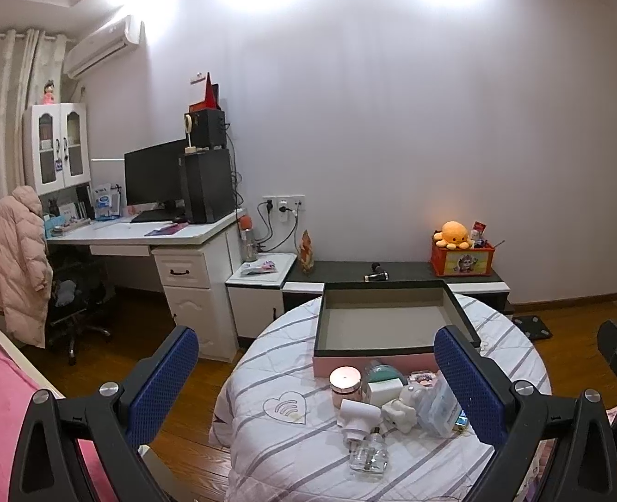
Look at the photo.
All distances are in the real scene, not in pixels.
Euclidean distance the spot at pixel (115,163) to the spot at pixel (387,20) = 2.1 m
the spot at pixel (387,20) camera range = 1.2 m
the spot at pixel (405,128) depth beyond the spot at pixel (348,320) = 0.8 m
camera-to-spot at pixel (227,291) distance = 1.4 m
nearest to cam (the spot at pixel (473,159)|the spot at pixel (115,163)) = the spot at pixel (473,159)
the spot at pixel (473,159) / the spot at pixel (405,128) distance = 0.4 m
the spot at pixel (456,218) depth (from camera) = 1.5 m
